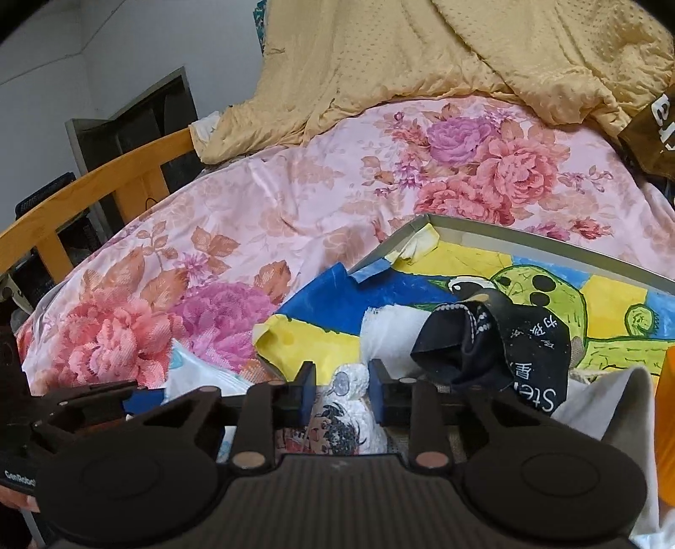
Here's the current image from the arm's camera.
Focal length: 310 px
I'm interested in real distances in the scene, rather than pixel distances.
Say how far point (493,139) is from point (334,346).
About 0.438 m.

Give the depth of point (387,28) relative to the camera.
About 0.553 m.

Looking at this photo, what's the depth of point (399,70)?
About 0.534 m.

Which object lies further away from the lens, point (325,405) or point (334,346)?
Point (334,346).

